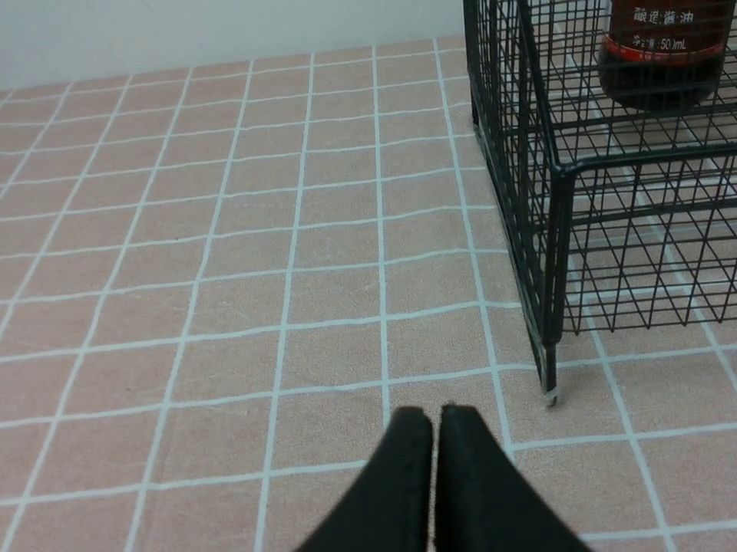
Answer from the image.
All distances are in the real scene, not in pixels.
distance from the spot at pixel (267,132) to the spot at pixel (84,156) is roughly 12.6 cm
The spot at pixel (267,132) lies at roughly 48.4 cm from the camera.
The straight-line distance between the spot at pixel (35,526) and the spot at pixel (232,392) is 8.9 cm.
